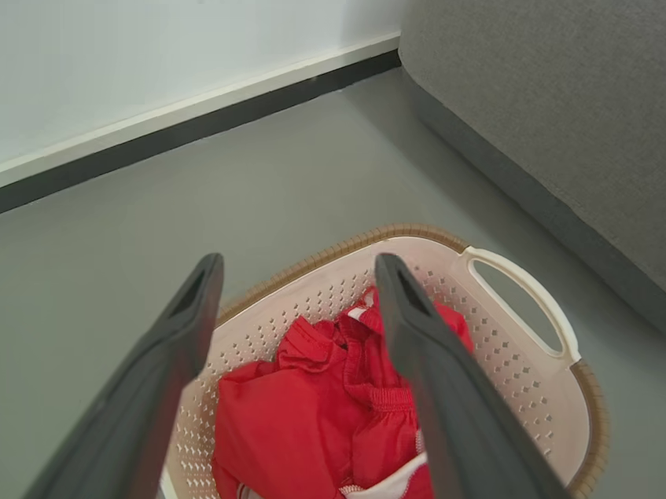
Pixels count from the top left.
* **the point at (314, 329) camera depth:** 0.36 meters
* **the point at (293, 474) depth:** 0.29 meters
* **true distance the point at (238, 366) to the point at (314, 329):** 0.08 meters
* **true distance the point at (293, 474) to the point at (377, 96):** 0.59 meters
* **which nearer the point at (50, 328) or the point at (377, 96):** the point at (50, 328)
